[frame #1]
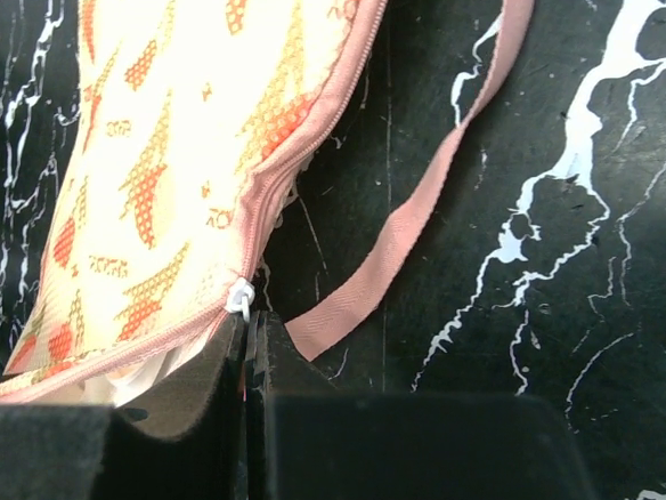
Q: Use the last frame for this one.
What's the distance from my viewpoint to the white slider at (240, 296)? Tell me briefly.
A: I'd estimate 5.5 in.
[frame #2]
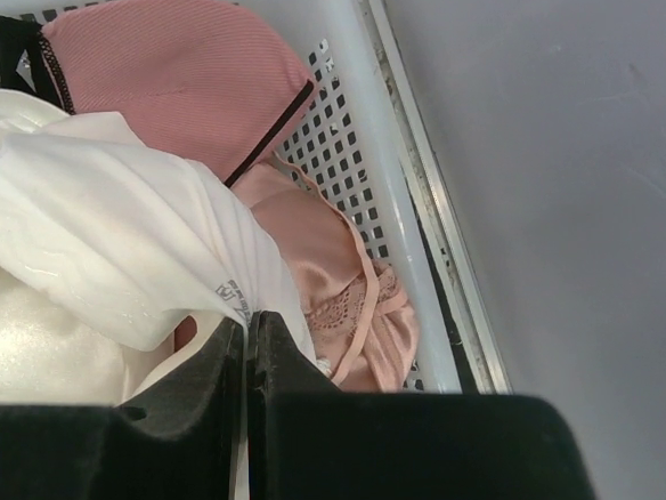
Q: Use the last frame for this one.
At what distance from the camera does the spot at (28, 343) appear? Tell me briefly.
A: I'd estimate 7.3 in.
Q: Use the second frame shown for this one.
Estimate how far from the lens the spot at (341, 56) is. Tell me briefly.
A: About 10.3 in.
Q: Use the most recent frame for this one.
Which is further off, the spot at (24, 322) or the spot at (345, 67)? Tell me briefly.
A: That's the spot at (345, 67).
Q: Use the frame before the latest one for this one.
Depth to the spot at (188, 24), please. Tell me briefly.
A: The depth is 7.2 in.
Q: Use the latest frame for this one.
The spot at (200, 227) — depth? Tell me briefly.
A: Around 6.1 in.
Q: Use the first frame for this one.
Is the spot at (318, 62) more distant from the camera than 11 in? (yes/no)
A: no
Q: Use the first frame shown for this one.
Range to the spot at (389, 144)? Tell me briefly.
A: Roughly 7.0 in.
